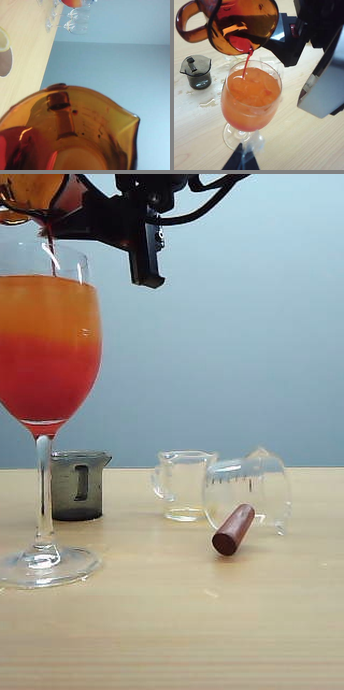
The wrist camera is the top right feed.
How far away along the pointing direction is the cup seen at (242, 24) from the gripper fingertips?
Answer: roughly 3.4 inches
Move the end effector until it points at the cup seen at (242, 24) — how far in each direction, sideways and vertical?
Answer: left: 0.3 inches and up: 2.2 inches
